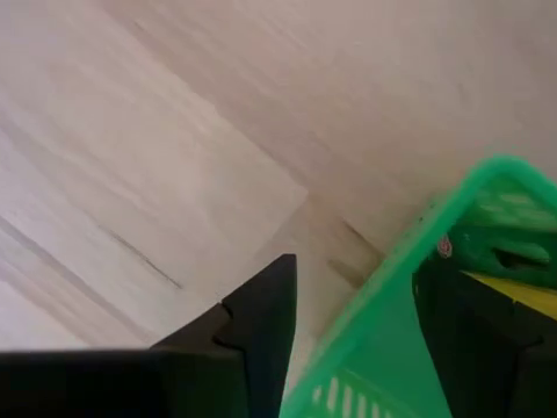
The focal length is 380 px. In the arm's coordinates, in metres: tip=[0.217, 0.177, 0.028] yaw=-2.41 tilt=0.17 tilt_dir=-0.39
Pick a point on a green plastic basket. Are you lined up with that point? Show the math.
Green plastic basket: at (368, 379)
Spot straight below the gripper: (358, 232)
Error right in the picture ≈ 0.006 m
Error up in the picture ≈ -0.067 m
Picture right, in the arm's axes = (cos(yaw), sin(yaw)) = (cos(-2.41), sin(-2.41)) = (-0.744, -0.668)
Picture up, in the arm's axes = (-sin(yaw), cos(yaw)) = (0.668, -0.744)
Move = error right × picture right + error up × picture up = 0.006 × (-0.744, -0.668) + (-0.067) × (0.668, -0.744) = (-0.049, 0.046) m
Target = tip + move = (0.217, 0.177) + (-0.049, 0.046) = (0.168, 0.223) m
Distance to move = √((-0.049)² + 0.046²) = 0.067 m
Lined up (within 0.02 m)? 0.067 ≥ 0.02, so no
